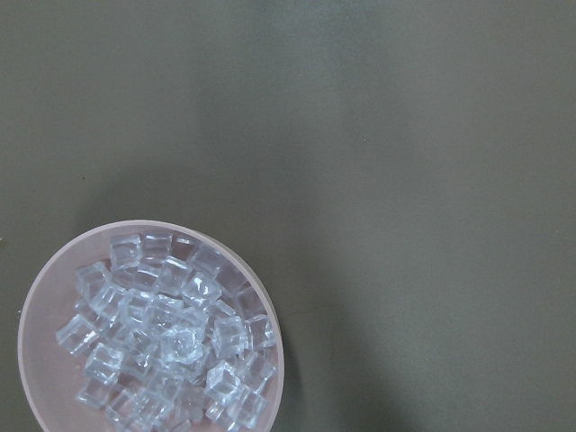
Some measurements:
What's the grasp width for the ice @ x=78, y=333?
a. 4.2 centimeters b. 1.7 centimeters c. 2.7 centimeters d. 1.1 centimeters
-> c
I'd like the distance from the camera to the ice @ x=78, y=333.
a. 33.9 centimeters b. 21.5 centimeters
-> a
